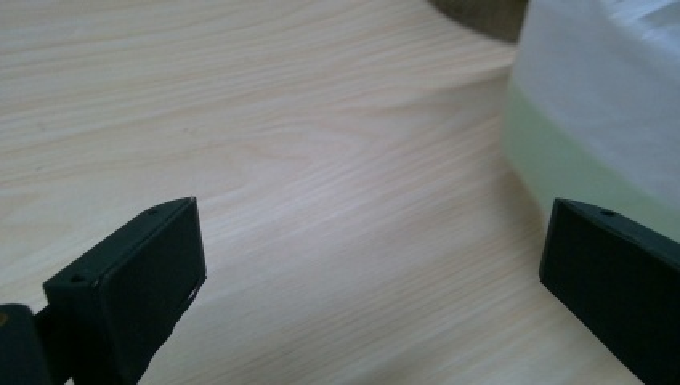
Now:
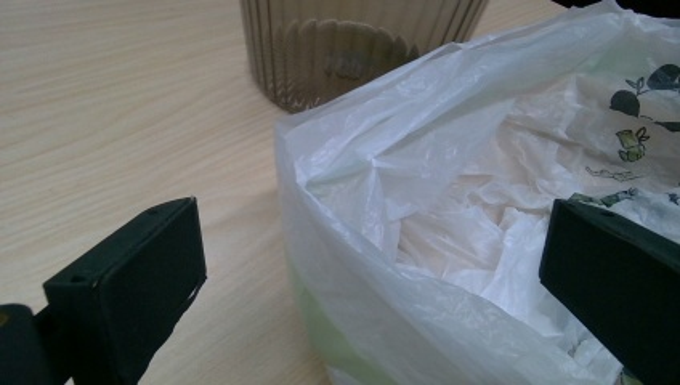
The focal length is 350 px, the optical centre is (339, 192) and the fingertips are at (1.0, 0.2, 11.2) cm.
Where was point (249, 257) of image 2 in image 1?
[427, 143]
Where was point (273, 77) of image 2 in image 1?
out of view
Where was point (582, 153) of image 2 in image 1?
out of view
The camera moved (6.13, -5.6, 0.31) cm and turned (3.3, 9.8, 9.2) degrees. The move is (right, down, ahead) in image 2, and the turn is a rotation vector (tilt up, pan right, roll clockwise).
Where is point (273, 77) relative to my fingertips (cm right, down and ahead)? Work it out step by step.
Same point in image 1: out of view, so can't triangulate
Depth ≈ 25.2 cm
Right of the camera = (x - centre x) * depth / focal length = (273 - 339) * 25.2 / 350 = -4.8 cm
Down from the camera = (y - centre y) * depth / focal length = (77 - 192) * 25.2 / 350 = -8.3 cm
From the fingertips = (right, down, depth) - fingertips = (-4.8, -8.3, 25.2) - (1.0, 0.2, 11.2) = (-5.8, -8.5, 14.0) cm
Would closing now pinch that exact spot? no
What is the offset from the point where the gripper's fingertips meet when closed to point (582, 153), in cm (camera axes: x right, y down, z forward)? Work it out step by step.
Same point in image 1: out of view, so can't triangulate
Depth ≈ 24.6 cm
Right of the camera ≈ 17.3 cm
Down from the camera ≈ -2.8 cm
From the fingertips = (right, down, depth) - fingertips = (17.3, -2.8, 24.6) - (1.0, 0.2, 11.2) = (16.3, -3.0, 13.4) cm
Would closing now pinch that exact spot? no
